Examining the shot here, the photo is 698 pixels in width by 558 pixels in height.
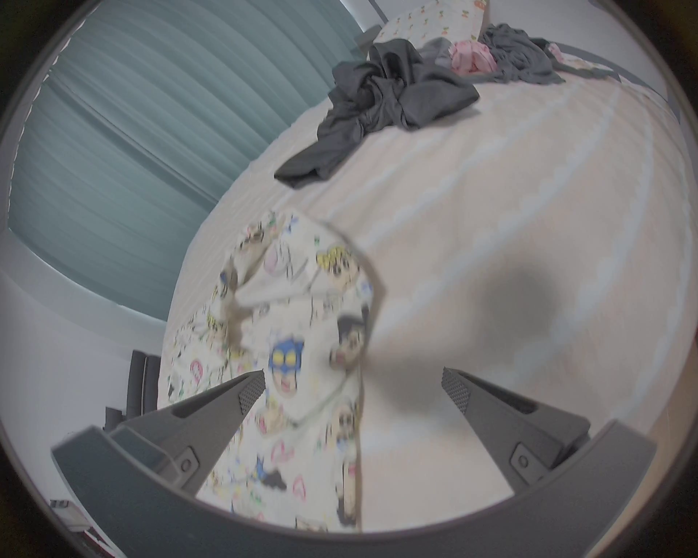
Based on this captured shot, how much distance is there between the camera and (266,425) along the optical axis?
140 mm

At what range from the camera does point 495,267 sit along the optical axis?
107 mm

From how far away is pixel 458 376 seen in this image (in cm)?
7.3

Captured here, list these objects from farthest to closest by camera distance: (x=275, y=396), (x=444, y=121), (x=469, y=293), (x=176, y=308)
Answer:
1. (x=176, y=308)
2. (x=444, y=121)
3. (x=275, y=396)
4. (x=469, y=293)

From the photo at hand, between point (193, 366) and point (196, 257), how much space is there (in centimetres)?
59.2

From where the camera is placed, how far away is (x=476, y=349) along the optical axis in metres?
0.095

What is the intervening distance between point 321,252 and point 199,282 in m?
0.548

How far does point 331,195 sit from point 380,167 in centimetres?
7.6

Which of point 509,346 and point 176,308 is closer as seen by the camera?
point 509,346

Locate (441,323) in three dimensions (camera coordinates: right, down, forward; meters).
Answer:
(0.061, 0.029, 0.114)

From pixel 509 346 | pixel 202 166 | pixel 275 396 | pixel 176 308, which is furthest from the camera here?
pixel 202 166

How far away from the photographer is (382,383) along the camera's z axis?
0.117 metres

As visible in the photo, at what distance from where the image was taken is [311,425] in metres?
0.122

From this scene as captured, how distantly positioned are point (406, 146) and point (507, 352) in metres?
0.251

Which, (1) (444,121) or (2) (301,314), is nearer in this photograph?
(2) (301,314)

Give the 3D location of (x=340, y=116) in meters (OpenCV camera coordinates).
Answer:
(-0.014, -0.295, 0.273)

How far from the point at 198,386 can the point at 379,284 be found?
376 millimetres

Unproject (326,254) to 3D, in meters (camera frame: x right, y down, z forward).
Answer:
(-0.019, -0.021, 0.158)

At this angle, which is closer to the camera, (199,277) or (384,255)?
(384,255)

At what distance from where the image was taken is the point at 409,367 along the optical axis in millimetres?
114

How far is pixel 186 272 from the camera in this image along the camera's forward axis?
736mm

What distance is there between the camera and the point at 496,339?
91 millimetres

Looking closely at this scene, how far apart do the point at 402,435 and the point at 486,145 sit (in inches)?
10.65
